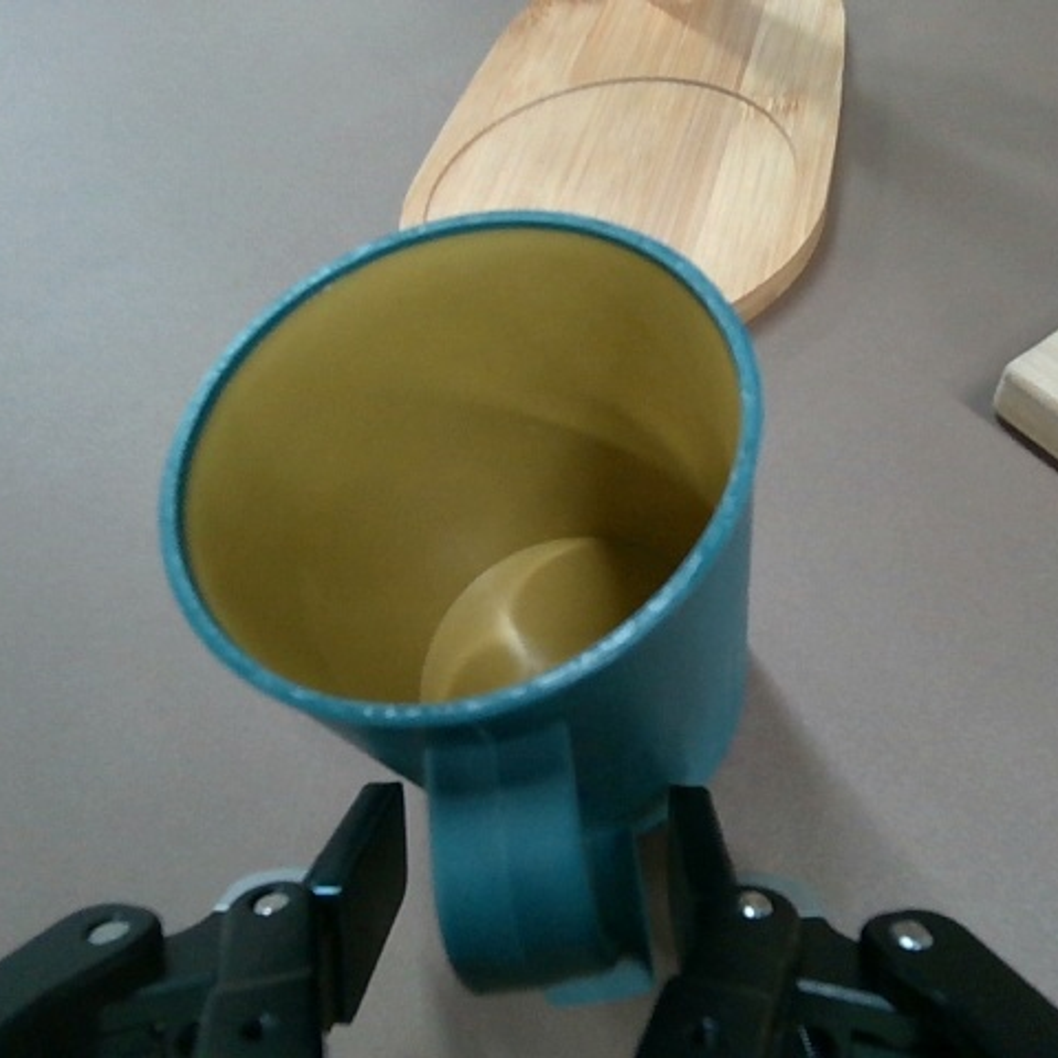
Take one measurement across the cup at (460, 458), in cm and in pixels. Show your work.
True span: about 9.0 cm
Edges: (436, 890), (475, 217)
Apparent span = sqrt((475 - 436)^2 + (890 - 217)^2) = 674 px
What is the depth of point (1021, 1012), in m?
0.09
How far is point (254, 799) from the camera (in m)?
0.20
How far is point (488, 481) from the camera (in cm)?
16.1
